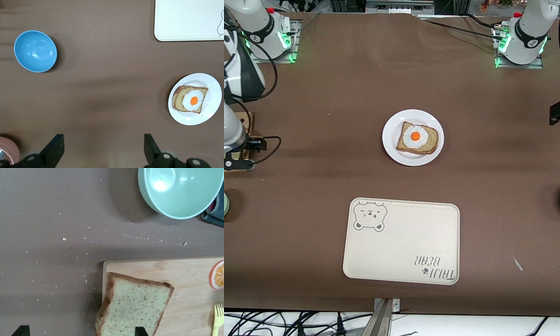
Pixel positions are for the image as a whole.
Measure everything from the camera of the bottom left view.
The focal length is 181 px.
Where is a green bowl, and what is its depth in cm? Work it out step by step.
Pixel: (182, 181)
Endpoints: (138, 186), (221, 186)
Apparent size = 221 - 138 = 83 px
True size ≈ 11.4 cm
Distance = focal length · true size / apparent size = 181 · 11.4 / 83 = 24.9 cm
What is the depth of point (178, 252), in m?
0.319
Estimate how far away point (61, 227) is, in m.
0.257
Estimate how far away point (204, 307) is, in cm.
34.9
